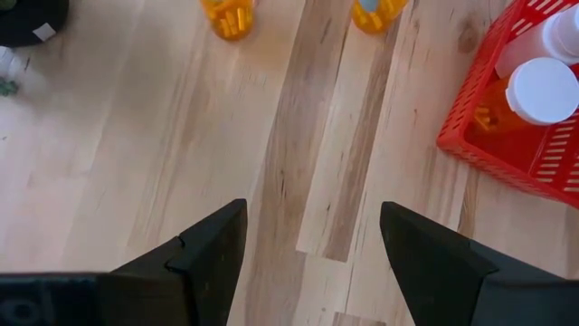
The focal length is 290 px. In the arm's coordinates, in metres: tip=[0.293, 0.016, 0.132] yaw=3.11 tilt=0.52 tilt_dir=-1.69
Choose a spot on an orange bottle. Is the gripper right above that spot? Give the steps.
Orange bottle: at (236, 22)
Spot straight below the gripper: (297, 216)
Error right in the picture ≈ -0.051 m
Error up in the picture ≈ 0.158 m
Picture right, in the arm's axes = (cos(yaw), sin(yaw)) = (cos(3.11), sin(3.11)) = (-1.000, 0.032)
Picture up, in the arm's axes = (-sin(yaw), cos(yaw)) = (-0.032, -1.000)
Move = error right × picture right + error up × picture up = -0.051 × (-1.000, 0.032) + 0.158 × (-0.032, -1.000) = (0.046, -0.160) m
Goal = tip + move = (0.293, 0.016) + (0.046, -0.160) = (0.339, -0.144) m
Distance to move = √(0.046² + (-0.160)²) = 0.166 m
Lined up (within 0.02 m)? 0.166 ≥ 0.02, so no
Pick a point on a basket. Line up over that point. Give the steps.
Basket: at (529, 158)
Spot straight below the gripper: (297, 216)
Error right in the picture ≈ 0.205 m
Error up in the picture ≈ 0.047 m
Picture right, in the arm's axes = (cos(yaw), sin(yaw)) = (cos(3.11), sin(3.11)) = (-1.000, 0.032)
Picture up, in the arm's axes = (-sin(yaw), cos(yaw)) = (-0.032, -1.000)
Move = error right × picture right + error up × picture up = 0.205 × (-1.000, 0.032) + 0.047 × (-0.032, -1.000) = (-0.207, -0.040) m
Goal = tip + move = (0.293, 0.016) + (-0.207, -0.040) = (0.086, -0.024) m
Distance to move = √((-0.207)² + (-0.040)²) = 0.211 m
Lined up before the move (within 0.02 m)? 0.211 ≥ 0.02, so no
